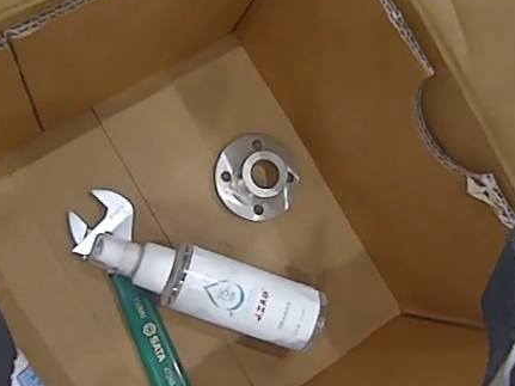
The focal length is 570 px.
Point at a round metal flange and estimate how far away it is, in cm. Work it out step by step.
Location: (252, 169)
Endpoints: (224, 147), (286, 209)
Apparent size = sqrt((286 - 224)^2 + (209 - 147)^2) = 88 px
True size ≈ 5.1 cm
Depth = focal length * true size / apparent size = 570 * 5.1 / 88 = 33.0 cm
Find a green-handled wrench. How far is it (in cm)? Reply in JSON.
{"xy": [152, 339], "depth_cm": 30.2}
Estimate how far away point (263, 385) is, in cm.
32.6
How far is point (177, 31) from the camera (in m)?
0.289
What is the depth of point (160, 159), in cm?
32.6
